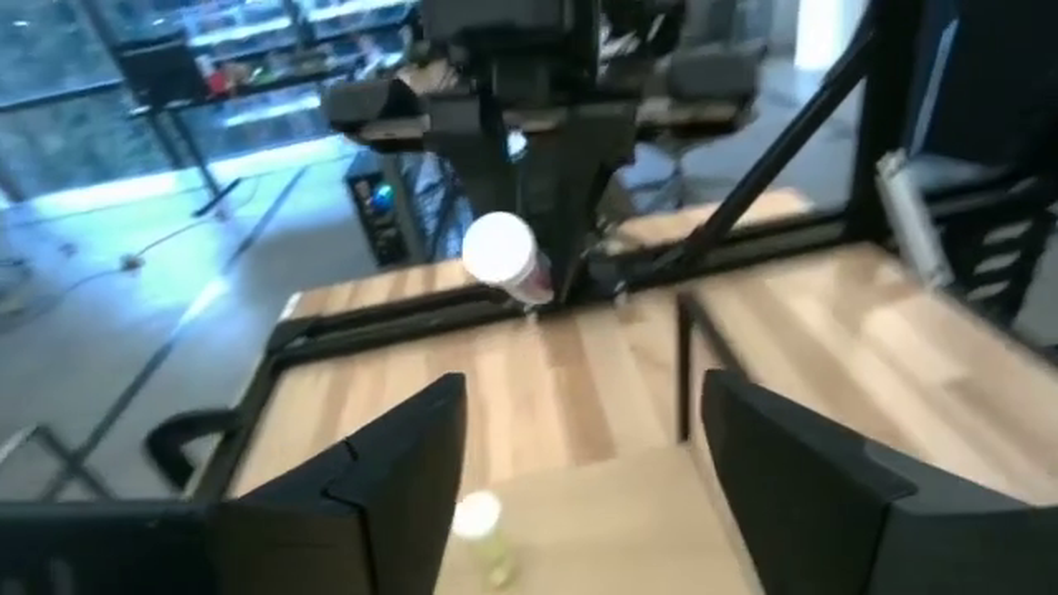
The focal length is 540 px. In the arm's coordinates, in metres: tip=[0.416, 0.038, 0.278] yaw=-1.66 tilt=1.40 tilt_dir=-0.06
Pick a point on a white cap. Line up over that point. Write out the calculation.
White cap: pixel (498, 240)
Where the gripper would land: below the picture
Error right in the picture ≈ -0.021 m
Error up in the picture ≈ 0.080 m
Picture right, in the arm's axes = (cos(yaw), sin(yaw)) = (cos(-1.66), sin(-1.66)) = (-0.089, -0.996)
Picture up, in the arm's axes = (-sin(yaw), cos(yaw)) = (0.996, -0.089)
Move = error right × picture right + error up × picture up = -0.021 × (-0.089, -0.996) + 0.080 × (0.996, -0.089) = (0.082, 0.014) m
Target = tip + move = (0.416, 0.038) + (0.082, 0.014) = (0.498, 0.052) m
Length of the move = √(0.082² + 0.014²) = 0.083 m
Lined up to begin with (within 0.02 m)? 0.083 ≥ 0.02, so no
